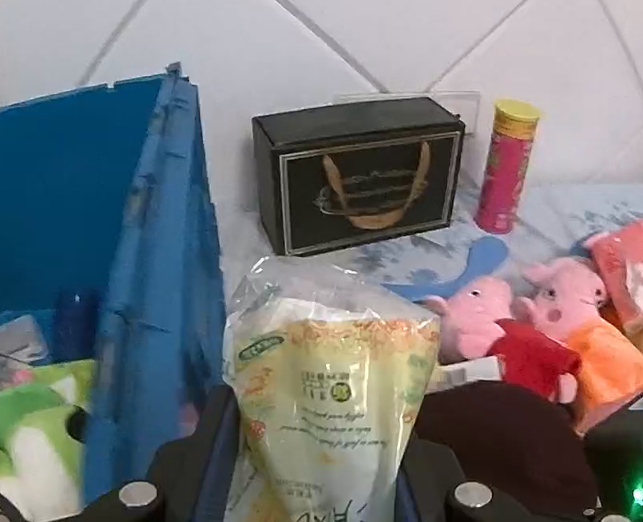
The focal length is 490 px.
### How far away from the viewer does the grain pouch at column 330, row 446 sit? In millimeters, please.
Somewhere near 92 millimeters.

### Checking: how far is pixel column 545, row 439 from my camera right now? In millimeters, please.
Close to 365 millimeters.

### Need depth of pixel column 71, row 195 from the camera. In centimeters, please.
I'd estimate 52.9 centimeters.

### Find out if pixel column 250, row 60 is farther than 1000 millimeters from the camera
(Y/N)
N

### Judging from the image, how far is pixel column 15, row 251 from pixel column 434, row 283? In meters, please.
Best guess: 0.566 meters.

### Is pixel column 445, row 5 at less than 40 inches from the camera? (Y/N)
Y

